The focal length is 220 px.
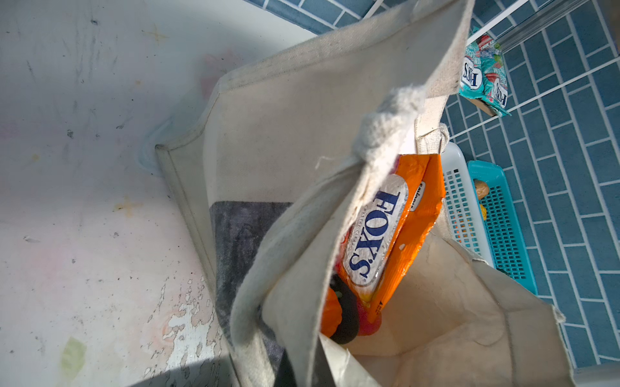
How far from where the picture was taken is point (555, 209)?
57.5 centimetres

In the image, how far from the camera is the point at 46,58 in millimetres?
229

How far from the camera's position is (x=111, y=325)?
0.216 metres

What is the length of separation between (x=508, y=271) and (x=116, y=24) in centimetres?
100.2

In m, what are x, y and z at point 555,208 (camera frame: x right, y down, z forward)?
(0.674, -0.010, 0.575)

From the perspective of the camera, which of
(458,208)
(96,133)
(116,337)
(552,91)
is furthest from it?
(552,91)

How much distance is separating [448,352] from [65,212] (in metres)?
0.405

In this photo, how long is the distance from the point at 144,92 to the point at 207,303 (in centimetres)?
25.7

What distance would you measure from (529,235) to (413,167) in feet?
2.410

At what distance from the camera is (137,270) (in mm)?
235

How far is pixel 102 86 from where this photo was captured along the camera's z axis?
0.250m

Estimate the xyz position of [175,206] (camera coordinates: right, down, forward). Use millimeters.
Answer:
(-155, -5, 266)

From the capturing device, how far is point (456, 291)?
0.230 metres

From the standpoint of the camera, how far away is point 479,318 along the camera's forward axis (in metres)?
0.212

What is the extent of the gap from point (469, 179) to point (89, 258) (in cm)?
64.6

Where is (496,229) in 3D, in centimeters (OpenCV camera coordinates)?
(59.6, 5.2, 66.2)

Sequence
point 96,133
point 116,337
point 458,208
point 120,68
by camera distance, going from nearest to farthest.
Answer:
point 116,337, point 96,133, point 120,68, point 458,208

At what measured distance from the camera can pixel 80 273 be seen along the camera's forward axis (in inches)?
8.32

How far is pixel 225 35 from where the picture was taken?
1.149 feet

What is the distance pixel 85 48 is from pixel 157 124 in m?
0.101

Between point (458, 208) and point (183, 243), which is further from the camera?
point (458, 208)

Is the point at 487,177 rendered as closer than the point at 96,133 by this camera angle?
No

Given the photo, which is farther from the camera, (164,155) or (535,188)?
(535,188)
